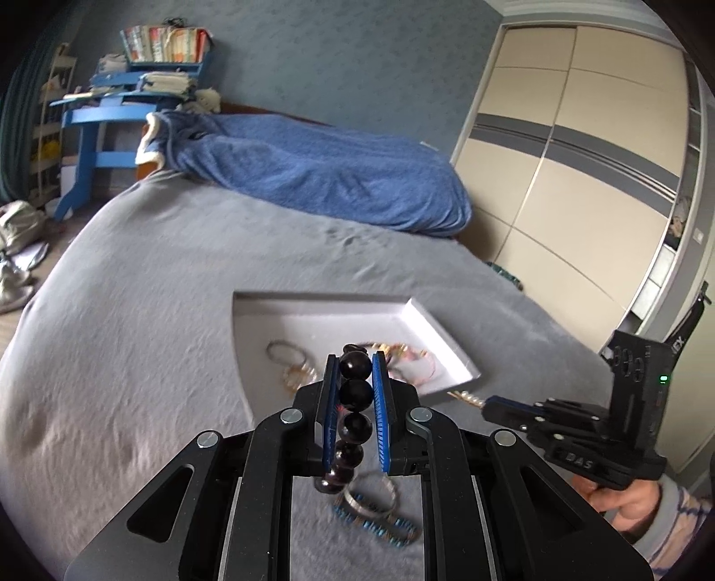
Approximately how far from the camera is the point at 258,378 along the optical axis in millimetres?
265

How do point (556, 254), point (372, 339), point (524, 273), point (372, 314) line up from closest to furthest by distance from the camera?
point (372, 339) → point (372, 314) → point (556, 254) → point (524, 273)

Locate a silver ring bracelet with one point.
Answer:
[371, 496]

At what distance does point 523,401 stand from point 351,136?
1259mm

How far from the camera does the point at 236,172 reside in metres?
0.82

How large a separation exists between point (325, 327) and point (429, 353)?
0.16 meters

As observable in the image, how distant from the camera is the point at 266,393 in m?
0.25

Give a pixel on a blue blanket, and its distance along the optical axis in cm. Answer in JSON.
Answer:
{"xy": [322, 174], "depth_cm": 93.8}

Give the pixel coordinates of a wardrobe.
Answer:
[581,156]

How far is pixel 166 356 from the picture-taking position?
23.5 centimetres

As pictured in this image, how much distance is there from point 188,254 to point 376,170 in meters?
0.88

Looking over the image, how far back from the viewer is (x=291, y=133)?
1.02 meters

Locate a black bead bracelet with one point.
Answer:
[356,393]

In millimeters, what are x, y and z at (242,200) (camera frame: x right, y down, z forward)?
(-363, -300, 778)

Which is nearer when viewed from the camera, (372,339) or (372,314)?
(372,339)

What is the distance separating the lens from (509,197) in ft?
4.90

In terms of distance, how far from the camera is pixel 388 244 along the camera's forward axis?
2.763 ft

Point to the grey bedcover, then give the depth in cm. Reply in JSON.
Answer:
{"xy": [157, 312], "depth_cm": 27.7}

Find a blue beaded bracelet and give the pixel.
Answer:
(384, 528)

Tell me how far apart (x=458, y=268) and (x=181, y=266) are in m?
0.80

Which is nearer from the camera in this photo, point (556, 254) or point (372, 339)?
point (372, 339)

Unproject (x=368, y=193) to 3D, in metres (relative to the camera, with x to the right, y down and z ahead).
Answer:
(0.043, -0.402, 1.029)

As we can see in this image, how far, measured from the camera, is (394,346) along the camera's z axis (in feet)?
1.26
